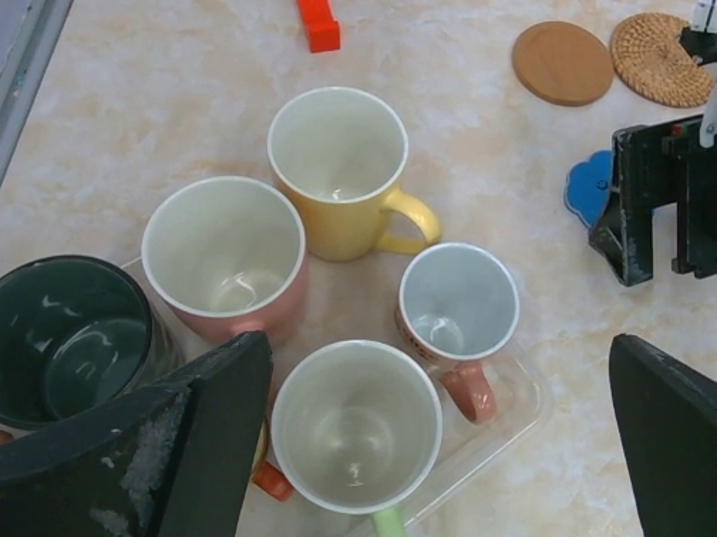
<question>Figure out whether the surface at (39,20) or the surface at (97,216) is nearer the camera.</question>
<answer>the surface at (97,216)</answer>
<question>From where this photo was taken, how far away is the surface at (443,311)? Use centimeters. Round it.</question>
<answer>approx. 41 cm</answer>
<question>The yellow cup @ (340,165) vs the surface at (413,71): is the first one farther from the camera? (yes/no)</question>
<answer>no</answer>
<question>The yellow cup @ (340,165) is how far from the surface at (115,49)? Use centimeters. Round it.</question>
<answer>approx. 22 cm</answer>
